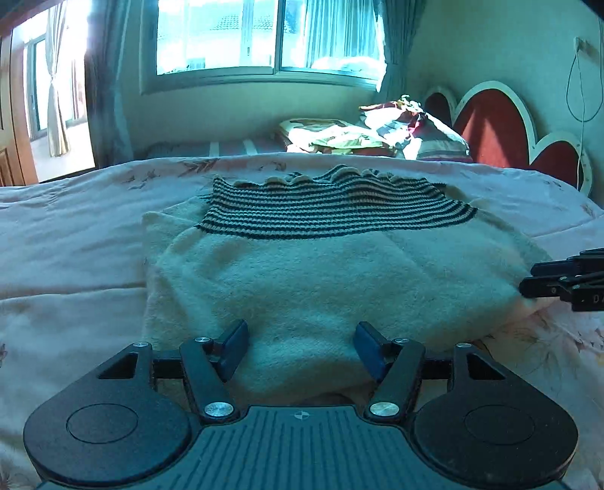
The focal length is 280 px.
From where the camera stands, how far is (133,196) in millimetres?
352

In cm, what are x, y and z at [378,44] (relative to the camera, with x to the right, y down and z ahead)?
(55.7, -157.9, 156.8)

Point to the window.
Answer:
(264, 38)

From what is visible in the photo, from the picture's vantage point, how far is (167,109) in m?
1.474

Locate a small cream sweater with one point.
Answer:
[302, 279]

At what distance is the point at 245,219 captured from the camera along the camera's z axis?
26.5 cm

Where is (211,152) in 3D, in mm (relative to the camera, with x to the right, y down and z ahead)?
(-522, -624, 1494)

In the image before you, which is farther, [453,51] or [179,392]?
[453,51]

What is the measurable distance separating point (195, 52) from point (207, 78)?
10.92 inches

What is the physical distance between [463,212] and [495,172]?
450 millimetres

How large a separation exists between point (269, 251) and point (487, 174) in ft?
2.107

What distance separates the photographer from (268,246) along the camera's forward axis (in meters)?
0.230

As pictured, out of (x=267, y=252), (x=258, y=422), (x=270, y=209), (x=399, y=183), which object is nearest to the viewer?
(x=258, y=422)

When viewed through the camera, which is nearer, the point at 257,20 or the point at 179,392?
the point at 179,392

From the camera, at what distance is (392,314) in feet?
0.545

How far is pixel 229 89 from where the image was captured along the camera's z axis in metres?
1.532

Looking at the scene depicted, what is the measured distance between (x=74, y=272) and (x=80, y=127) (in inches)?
139.70

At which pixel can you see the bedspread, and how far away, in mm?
[68,234], 270 mm

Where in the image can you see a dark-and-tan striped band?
(332, 215)

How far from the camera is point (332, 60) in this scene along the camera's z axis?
67.97 inches

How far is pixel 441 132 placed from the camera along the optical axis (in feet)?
4.292
